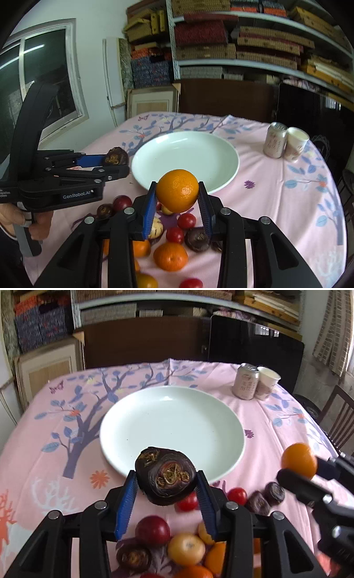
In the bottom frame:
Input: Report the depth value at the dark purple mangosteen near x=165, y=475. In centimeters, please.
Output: 11
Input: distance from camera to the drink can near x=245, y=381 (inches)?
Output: 15
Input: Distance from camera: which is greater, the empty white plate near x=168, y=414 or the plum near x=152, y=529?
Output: empty white plate
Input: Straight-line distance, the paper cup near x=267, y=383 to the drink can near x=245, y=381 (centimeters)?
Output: 7
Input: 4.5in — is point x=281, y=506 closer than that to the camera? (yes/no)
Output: No
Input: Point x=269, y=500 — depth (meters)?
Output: 0.20
